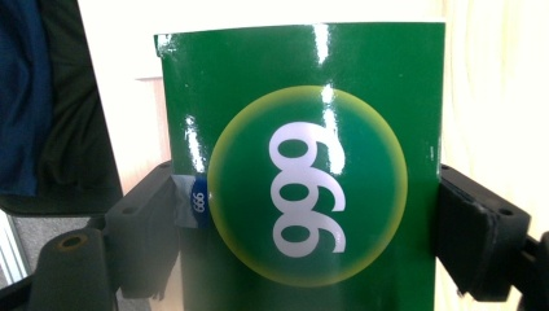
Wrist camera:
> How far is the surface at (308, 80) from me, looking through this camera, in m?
~0.073 m
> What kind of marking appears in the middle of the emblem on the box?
Three large white digits
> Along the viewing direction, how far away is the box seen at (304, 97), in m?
~0.073 m
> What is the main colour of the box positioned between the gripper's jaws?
Green
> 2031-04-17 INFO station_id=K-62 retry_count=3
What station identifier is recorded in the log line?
K-62
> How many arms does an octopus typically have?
Eight
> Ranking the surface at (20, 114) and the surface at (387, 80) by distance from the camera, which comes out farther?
the surface at (20, 114)
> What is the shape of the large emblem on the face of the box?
A circle
